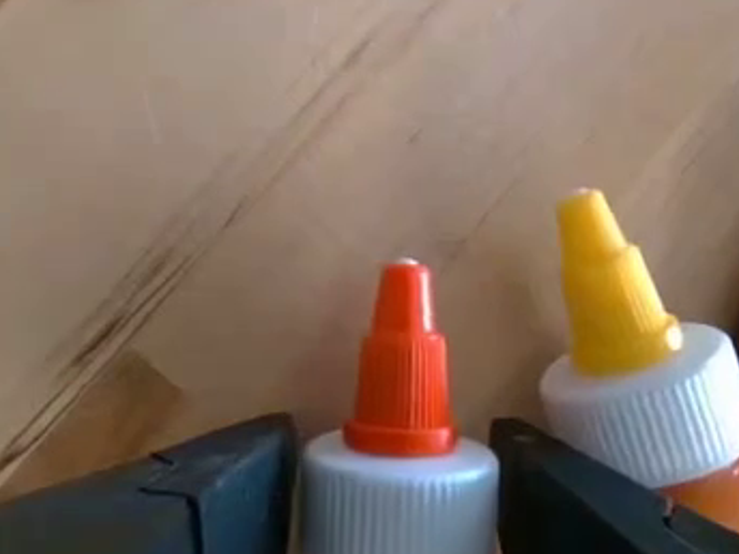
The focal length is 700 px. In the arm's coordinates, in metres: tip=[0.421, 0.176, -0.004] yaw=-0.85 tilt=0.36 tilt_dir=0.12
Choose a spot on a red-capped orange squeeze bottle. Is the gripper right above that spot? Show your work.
Red-capped orange squeeze bottle: at (398, 529)
Going straight down, the gripper lands at: (400, 445)
Error right in the picture ≈ -0.009 m
Error up in the picture ≈ -0.003 m
Picture right, in the arm's axes = (cos(yaw), sin(yaw)) = (cos(-0.85), sin(-0.85)) = (0.660, -0.751)
Picture up, in the arm's axes = (-sin(yaw), cos(yaw)) = (0.751, 0.660)
Move = error right * picture right + error up * picture up = -0.009 * (0.660, -0.751) + (-0.003) * (0.751, 0.660) = (-0.008, 0.005) m
Goal = tip + move = (0.421, 0.176) + (-0.008, 0.005) = (0.413, 0.181) m
Distance to move = sqrt((-0.008)^2 + 0.005^2) = 0.009 m
Lined up (within 0.02 m)? 0.009 < 0.02, so yes
